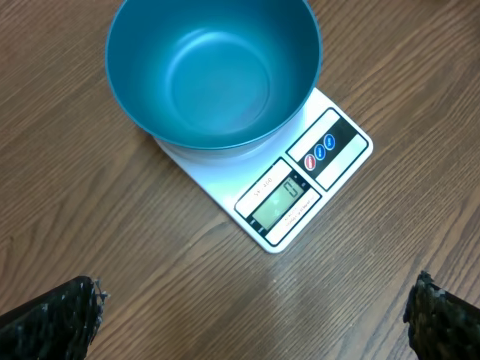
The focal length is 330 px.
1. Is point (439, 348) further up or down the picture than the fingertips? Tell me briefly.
In the picture, point (439, 348) appears further down.
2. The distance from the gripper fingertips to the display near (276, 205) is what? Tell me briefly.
Roughly 21.1 centimetres.
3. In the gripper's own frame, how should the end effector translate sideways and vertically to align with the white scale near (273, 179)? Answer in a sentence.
It's 1.6 centimetres right and 6.2 centimetres down in the gripper's frame.
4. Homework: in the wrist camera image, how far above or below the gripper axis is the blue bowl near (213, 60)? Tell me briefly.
Estimate: 3.9 centimetres up.
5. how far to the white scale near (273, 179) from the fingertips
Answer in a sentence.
I'd put it at 21.6 centimetres.
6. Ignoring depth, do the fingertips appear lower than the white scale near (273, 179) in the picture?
Yes.
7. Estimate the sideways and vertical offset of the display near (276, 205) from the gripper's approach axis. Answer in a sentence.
To center the display near (276, 205) on the tool axis, the gripper moves 1.9 centimetres right and 8.3 centimetres down.
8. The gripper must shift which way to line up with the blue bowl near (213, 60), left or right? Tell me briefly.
left
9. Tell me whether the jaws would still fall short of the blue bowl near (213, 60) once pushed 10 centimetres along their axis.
Yes
